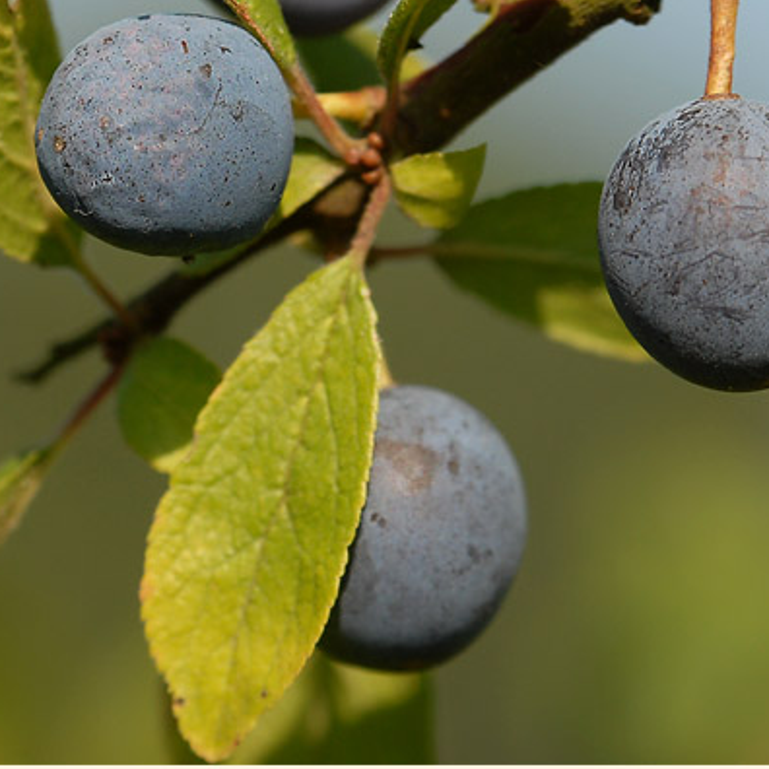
Operator: depth of point column 709, row 292
Robot: 9.7 centimetres
Operator: Report the depth value at the ripe sloe fruit near column 428, row 534.
Robot: 11.3 centimetres
Operator: I need the actual distance from the ripe sloe fruit near column 428, row 534 to the small twig near column 164, row 300, not the on-screen one.
Robot: 2.0 centimetres
Operator: I'd like the distance from the camera to the small twig near column 164, row 300.
Robot: 12.2 centimetres
Operator: What depth would a depth sensor at the camera report for the berry stem near column 723, row 22?
Robot: 10.2 centimetres
Operator: Distance between the berry stem near column 723, row 22 and the dark blue plum-like fruit near column 735, row 241 please
Robot: 1.1 centimetres
Operator: How far is point column 733, row 292 from me, looking through this camera?
Robot: 9.7 centimetres
